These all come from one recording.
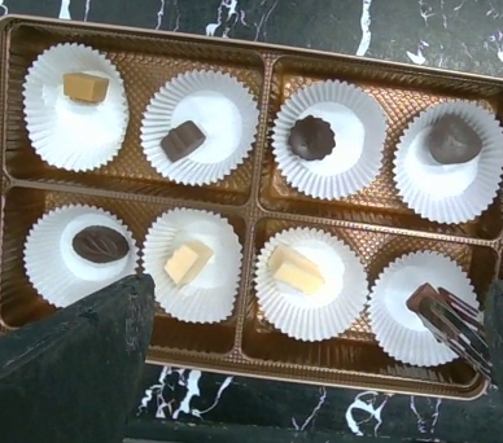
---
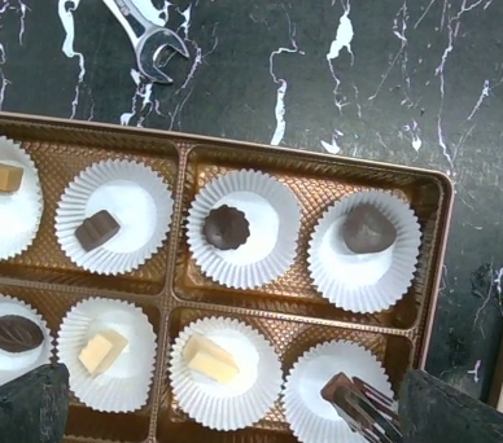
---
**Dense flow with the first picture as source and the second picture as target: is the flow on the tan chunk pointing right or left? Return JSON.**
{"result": "left"}

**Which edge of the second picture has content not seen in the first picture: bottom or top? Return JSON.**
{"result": "top"}

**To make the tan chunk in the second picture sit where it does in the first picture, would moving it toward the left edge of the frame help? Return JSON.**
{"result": "no"}

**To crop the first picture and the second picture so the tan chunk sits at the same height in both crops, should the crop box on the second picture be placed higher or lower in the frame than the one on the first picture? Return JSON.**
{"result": "lower"}

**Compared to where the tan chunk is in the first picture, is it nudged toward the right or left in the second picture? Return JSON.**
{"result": "left"}

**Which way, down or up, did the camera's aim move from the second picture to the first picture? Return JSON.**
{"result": "down"}

